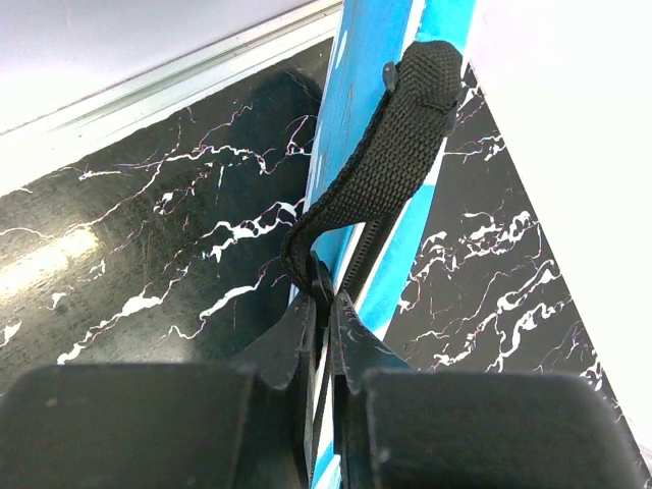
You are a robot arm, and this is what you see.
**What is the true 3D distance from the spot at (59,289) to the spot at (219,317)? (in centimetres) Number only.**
11.4

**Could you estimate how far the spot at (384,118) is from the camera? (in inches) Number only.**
4.2

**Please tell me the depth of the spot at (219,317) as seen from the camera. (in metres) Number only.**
0.323

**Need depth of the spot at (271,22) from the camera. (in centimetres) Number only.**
33.5

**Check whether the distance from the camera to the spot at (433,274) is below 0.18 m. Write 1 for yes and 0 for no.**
0

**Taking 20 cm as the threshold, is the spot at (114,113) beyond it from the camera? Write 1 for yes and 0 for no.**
1

